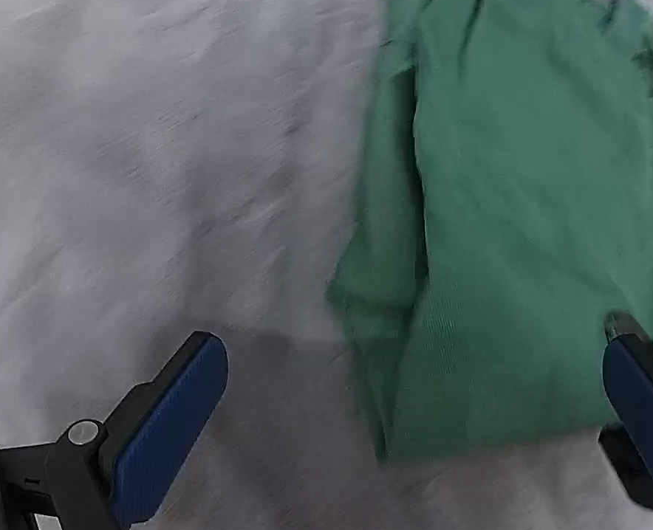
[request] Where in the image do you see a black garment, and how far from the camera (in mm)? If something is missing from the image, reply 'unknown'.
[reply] unknown
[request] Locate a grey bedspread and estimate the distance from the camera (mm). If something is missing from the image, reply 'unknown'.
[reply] column 76, row 34, 119 millimeters
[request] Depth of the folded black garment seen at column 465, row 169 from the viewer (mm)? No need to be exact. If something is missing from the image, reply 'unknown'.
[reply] unknown
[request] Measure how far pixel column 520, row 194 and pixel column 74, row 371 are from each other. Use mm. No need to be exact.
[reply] Roughly 203 millimeters.
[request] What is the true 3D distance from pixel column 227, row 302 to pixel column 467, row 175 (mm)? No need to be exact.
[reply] Roughly 113 millimeters.
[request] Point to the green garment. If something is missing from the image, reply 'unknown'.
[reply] column 528, row 157
